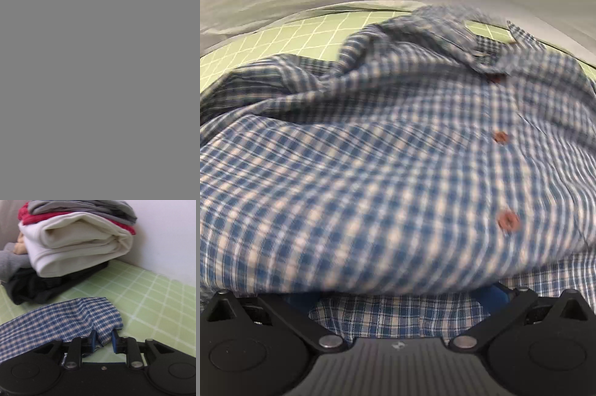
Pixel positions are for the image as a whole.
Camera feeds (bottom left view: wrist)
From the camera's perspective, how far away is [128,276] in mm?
321

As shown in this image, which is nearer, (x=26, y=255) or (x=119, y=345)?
(x=119, y=345)

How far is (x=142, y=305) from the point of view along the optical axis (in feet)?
0.76

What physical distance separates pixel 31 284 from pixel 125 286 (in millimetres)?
222

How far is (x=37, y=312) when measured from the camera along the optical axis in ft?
0.62

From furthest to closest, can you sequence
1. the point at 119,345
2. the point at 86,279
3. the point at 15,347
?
the point at 86,279
the point at 15,347
the point at 119,345

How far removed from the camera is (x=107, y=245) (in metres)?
0.23

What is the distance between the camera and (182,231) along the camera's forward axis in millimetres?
221

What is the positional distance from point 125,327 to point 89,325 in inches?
2.49

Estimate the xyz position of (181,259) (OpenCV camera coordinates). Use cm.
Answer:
(26.7, -13.1, 27.7)

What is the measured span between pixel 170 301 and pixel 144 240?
8.74 inches

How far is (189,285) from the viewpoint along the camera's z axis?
0.30 m

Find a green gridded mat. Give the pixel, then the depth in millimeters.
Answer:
(155, 305), 231 millimeters

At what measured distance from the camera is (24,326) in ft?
0.55

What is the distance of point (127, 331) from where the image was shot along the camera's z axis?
0.602 feet

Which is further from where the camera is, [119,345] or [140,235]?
[140,235]

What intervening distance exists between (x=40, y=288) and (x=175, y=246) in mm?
391

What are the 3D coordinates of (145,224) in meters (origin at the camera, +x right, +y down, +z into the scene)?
(0.147, -0.242, 0.285)
